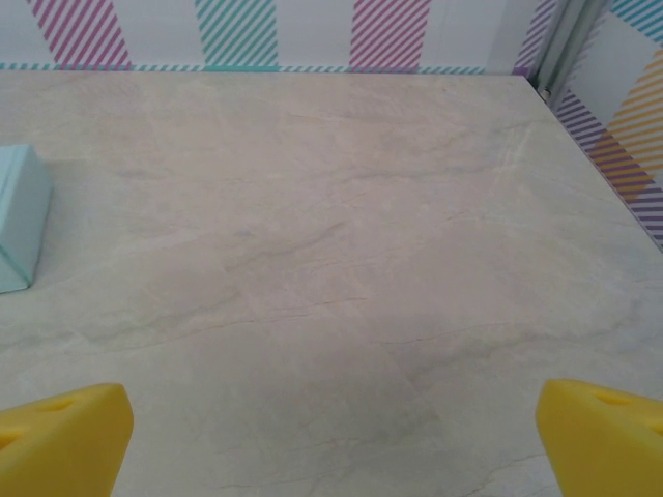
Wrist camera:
Tell me the distance from the camera to point (628, 293). Use cm.
Approximately 27.7 centimetres.
What is the depth value of point (386, 70) (cm)?
Maybe 51.1 centimetres.
If I'm looking through this camera, how far away is point (133, 91) (cm)?
Maybe 42.5 centimetres.
What is the true 3D distance from point (628, 293) to point (586, 261) (cm)?
approx 3.3 centimetres
Tell me the distance between point (386, 70) and point (133, 91). Use cm.
It's about 29.8 centimetres.
Camera-to-point (269, 201) range (cm)?
Estimated at 32.3 centimetres.
